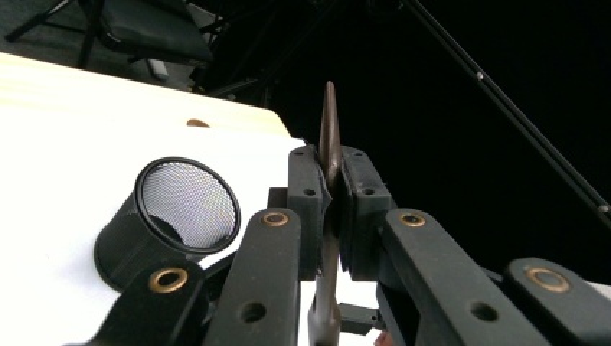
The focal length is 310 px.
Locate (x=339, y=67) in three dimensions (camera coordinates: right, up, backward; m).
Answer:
(0.146, 0.456, -1.345)

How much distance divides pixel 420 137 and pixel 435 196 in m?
0.23

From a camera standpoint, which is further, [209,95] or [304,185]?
[209,95]

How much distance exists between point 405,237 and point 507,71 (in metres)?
1.16

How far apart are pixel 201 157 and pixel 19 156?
0.630ft

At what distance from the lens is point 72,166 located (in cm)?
30.2

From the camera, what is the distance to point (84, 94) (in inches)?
15.15

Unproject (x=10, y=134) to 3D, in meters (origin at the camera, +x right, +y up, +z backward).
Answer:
(-0.266, 0.034, -0.280)

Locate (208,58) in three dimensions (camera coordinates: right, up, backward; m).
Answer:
(-0.337, 0.398, -1.083)

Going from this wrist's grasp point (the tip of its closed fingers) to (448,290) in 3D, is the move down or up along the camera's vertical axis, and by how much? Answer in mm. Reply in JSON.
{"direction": "down", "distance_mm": 19}

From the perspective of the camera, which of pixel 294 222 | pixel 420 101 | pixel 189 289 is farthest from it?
pixel 420 101

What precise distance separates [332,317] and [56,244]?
0.780 feet

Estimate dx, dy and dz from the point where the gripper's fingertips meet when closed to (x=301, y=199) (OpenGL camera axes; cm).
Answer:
(-1.1, -0.5, 2.7)

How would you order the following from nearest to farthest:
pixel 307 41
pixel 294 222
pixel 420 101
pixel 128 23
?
pixel 294 222
pixel 128 23
pixel 420 101
pixel 307 41

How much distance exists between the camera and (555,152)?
924mm

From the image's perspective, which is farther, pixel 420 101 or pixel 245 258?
pixel 420 101

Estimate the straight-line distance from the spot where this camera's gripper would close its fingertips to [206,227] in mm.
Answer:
204

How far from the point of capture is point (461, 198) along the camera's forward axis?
1106mm

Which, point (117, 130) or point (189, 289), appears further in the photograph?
point (117, 130)

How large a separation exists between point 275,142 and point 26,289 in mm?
429

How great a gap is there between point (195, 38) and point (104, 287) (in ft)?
3.32

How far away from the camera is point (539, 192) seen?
971 mm

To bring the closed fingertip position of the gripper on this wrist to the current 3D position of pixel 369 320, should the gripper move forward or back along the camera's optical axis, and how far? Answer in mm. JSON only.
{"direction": "forward", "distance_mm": 86}

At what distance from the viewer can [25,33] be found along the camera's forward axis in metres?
1.12

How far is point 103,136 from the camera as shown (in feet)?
1.13

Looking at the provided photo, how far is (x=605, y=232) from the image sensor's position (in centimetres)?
89.1

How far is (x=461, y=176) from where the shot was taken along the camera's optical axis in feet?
3.61
